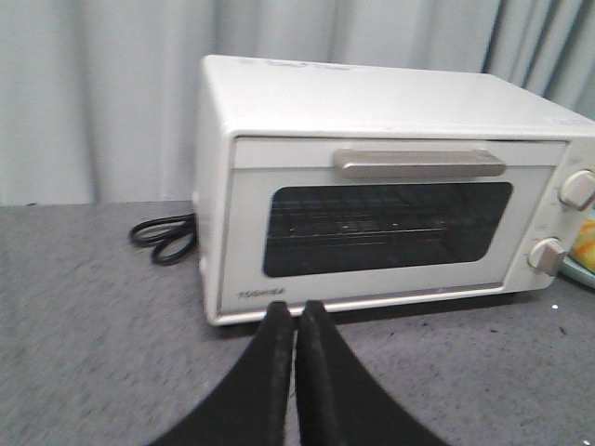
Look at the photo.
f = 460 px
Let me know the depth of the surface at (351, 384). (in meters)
It's roughly 0.076 m from the lens.
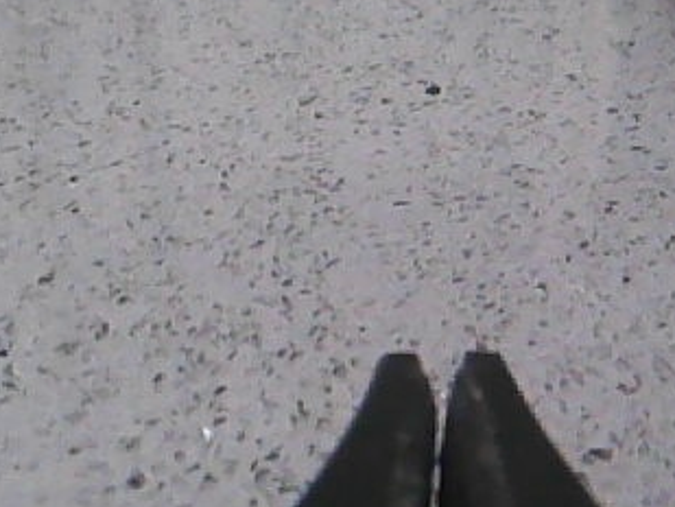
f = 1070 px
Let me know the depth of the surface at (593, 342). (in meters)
It's roughly 0.193 m from the lens.
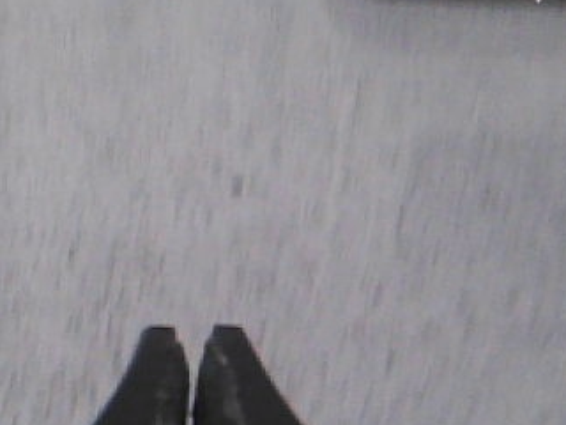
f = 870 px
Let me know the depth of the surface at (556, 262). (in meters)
It's roughly 0.255 m from the lens.
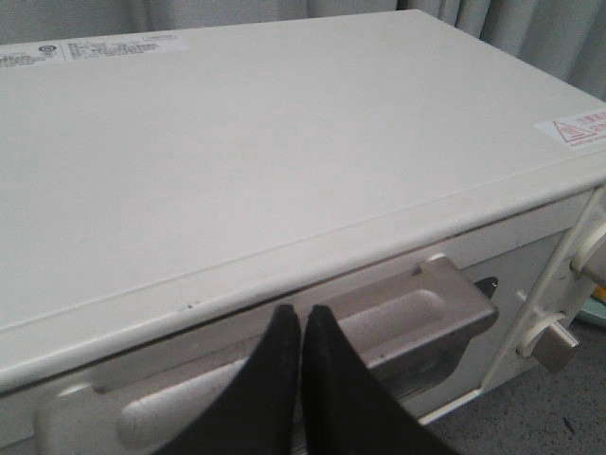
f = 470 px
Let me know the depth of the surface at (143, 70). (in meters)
It's roughly 0.224 m from the lens.
